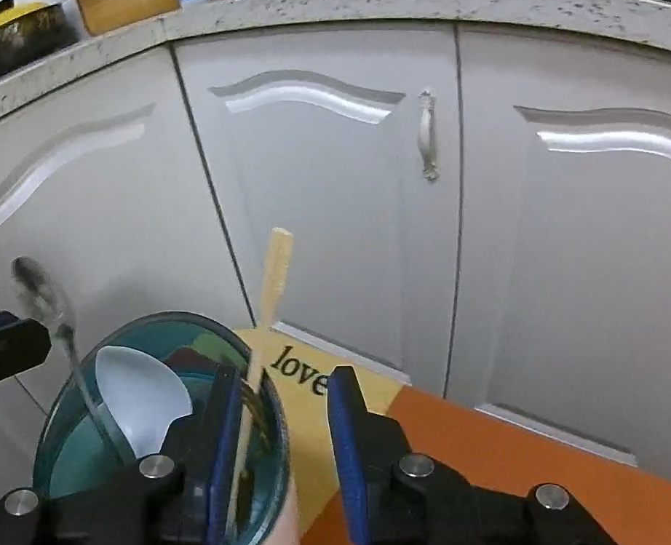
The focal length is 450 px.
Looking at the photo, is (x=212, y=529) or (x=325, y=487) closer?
(x=212, y=529)

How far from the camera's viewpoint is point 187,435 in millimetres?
93

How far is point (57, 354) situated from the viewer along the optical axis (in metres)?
0.59

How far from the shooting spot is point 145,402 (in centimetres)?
18.4

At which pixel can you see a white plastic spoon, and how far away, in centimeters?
(140, 404), 18.4 centimeters

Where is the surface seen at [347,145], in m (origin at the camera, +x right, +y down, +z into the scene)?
(0.018, -0.163, 0.565)

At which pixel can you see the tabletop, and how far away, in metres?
(527, 478), 0.252 metres

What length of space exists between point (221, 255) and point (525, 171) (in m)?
0.60

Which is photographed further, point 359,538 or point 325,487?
point 325,487

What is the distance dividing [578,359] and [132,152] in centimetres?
71.7

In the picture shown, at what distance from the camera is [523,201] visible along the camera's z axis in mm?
475

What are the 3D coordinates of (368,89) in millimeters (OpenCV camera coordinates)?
(43, -214, 496)

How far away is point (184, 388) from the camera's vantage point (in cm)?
17.7

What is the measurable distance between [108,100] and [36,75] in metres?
0.13

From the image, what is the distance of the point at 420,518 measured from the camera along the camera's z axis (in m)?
0.07

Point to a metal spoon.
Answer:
[44, 297]

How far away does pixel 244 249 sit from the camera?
848mm

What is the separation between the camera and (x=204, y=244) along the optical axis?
2.643 feet

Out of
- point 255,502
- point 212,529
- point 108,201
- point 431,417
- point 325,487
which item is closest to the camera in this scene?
point 212,529

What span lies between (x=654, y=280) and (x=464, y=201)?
0.25 metres
